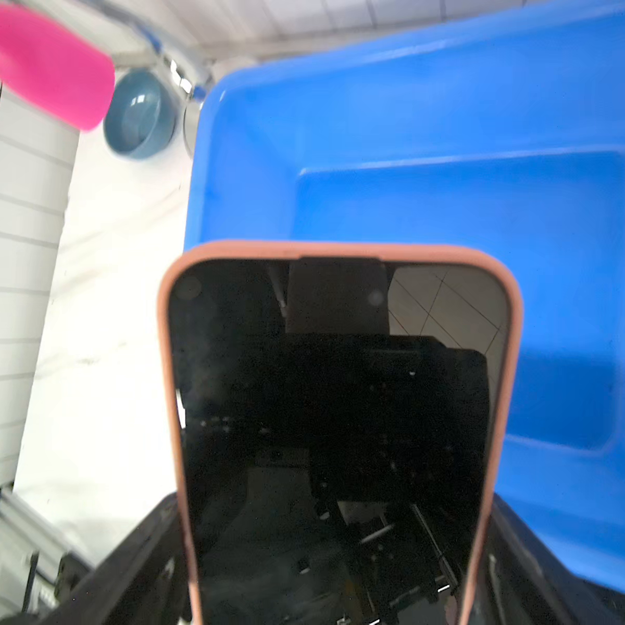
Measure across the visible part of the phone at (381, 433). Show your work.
Real size ≈ 6.8 cm
Opposite edges: (172, 433), (503, 433)
Size in pixels = 503 - 172 = 331 px
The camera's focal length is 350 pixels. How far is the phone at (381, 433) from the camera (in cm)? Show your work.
Depth = focal length * real size / size in pixels = 350 * 6.8 / 331 = 7.2 cm
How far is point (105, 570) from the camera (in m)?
0.060
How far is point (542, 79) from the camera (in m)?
0.253
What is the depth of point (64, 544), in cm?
54.8
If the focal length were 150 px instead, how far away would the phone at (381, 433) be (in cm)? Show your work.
Depth = focal length * real size / size in pixels = 150 * 6.8 / 331 = 3.1 cm
